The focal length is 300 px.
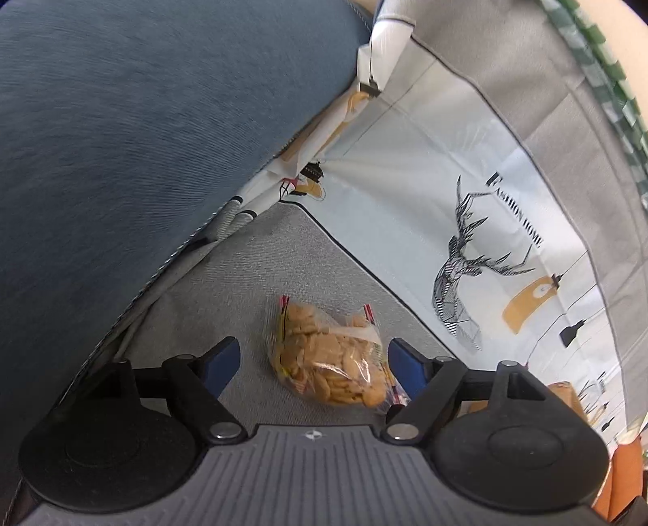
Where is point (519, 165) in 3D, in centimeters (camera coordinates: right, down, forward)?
(27.7, -14.4, 32.4)

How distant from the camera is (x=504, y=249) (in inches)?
14.37

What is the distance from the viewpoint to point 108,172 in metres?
0.064

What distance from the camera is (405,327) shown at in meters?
0.300

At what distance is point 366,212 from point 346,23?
0.213 meters

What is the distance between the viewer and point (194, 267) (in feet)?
0.654

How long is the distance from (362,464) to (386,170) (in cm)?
34.3

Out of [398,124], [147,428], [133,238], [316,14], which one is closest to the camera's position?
[147,428]

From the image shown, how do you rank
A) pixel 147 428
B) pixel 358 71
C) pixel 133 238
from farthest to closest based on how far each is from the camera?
1. pixel 358 71
2. pixel 133 238
3. pixel 147 428

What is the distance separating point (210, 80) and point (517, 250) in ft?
1.408

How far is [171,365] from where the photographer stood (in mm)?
87

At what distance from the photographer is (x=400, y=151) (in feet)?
1.114

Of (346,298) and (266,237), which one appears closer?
(266,237)

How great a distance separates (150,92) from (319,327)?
15.9 cm

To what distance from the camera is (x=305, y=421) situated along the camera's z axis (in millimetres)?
196

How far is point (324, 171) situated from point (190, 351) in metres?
0.254

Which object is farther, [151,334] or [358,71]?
[358,71]

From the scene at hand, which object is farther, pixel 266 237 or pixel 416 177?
pixel 416 177

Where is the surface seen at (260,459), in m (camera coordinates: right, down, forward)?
(-0.011, 0.039, 0.052)

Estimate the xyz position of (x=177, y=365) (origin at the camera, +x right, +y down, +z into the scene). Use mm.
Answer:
(-45, 31, 88)

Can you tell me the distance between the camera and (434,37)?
26.0 centimetres

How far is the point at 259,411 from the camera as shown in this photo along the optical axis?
18.2 centimetres

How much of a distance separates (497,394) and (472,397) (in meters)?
0.014
